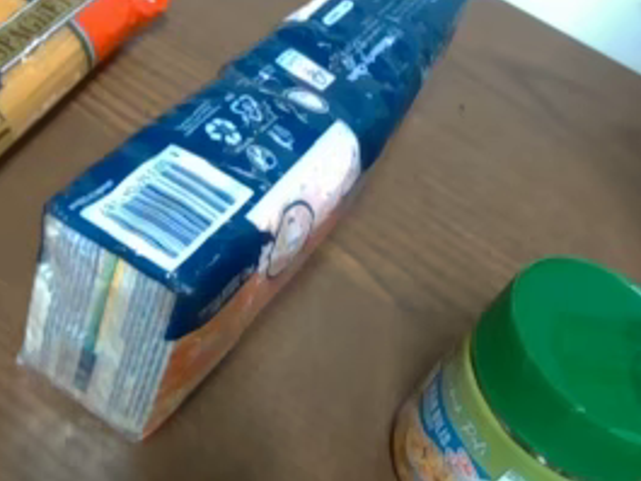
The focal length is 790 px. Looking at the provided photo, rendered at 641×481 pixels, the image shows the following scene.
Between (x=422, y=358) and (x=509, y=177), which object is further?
(x=509, y=177)

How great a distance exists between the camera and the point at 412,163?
0.409 m

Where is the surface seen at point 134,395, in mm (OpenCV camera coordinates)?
(-56, 46, 235)

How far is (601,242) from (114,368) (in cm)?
28.7

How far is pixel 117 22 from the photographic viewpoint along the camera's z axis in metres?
0.353

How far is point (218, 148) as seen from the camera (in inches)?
9.58

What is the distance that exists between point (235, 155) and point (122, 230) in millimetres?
51

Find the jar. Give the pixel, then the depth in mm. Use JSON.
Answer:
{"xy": [562, 412], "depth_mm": 219}

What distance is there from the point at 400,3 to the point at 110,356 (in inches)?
8.58

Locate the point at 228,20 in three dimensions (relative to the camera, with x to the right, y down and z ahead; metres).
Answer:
(-0.053, -0.124, 0.436)

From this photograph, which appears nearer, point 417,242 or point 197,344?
point 197,344

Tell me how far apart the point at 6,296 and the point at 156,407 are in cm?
7.2

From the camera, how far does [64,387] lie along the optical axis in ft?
0.805

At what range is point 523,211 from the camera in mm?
417

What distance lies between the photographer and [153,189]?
223 mm

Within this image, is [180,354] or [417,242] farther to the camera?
[417,242]

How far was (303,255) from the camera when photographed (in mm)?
286

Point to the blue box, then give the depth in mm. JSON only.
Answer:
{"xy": [233, 194], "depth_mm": 233}

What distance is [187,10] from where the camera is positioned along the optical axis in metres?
0.428
